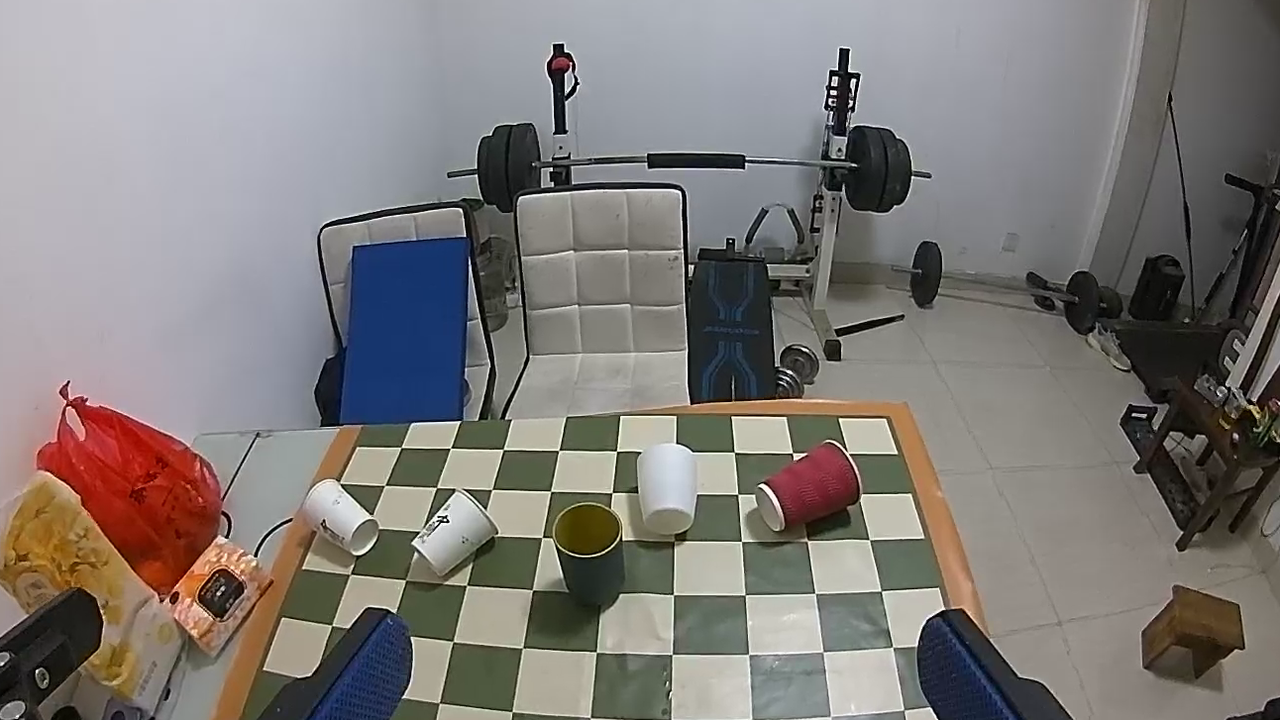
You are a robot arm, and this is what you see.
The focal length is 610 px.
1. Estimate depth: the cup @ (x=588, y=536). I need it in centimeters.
About 60.9 cm
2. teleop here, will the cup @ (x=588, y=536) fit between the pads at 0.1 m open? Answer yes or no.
Yes
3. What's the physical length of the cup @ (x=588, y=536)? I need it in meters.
About 0.109 m
